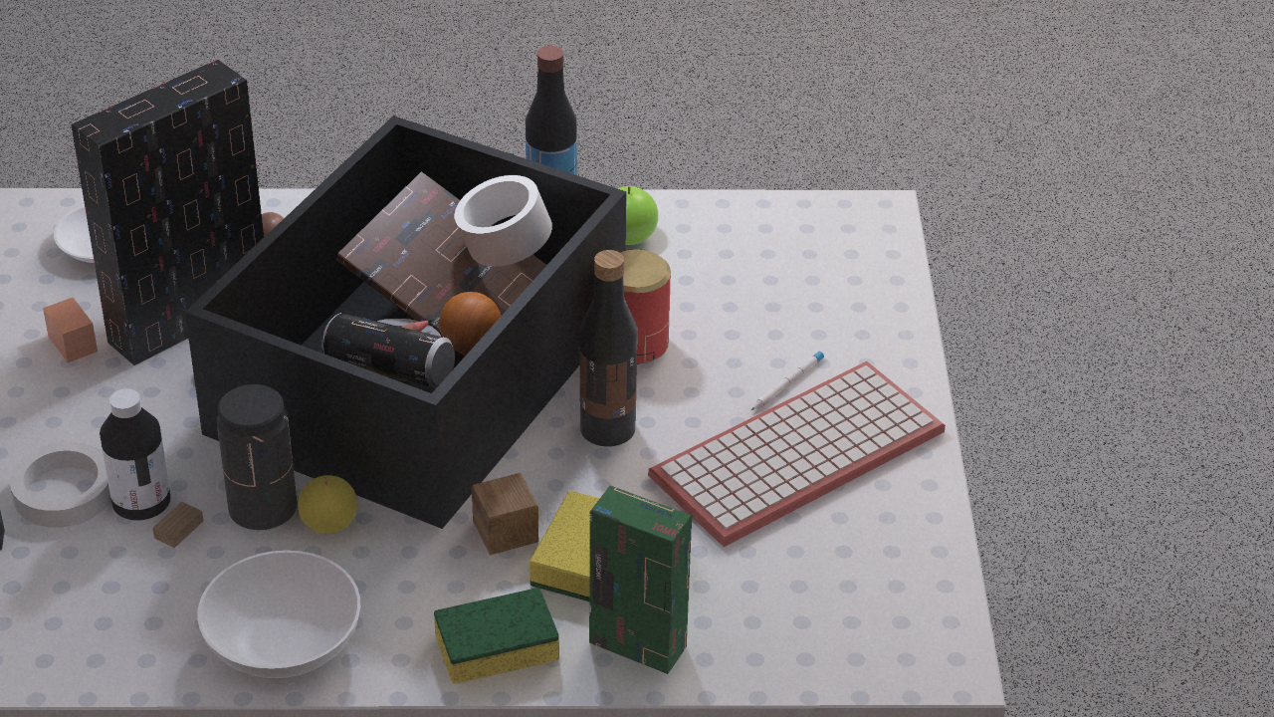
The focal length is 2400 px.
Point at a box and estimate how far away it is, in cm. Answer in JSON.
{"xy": [167, 201], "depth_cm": 256.3}
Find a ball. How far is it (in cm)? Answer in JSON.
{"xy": [467, 320], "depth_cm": 252.4}
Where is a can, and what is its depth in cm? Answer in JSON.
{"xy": [389, 350], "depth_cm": 244.7}
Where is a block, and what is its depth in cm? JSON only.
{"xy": [70, 330], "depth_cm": 263.4}
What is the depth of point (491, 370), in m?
2.450
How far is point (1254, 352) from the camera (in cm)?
381.2
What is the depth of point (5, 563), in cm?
242.0
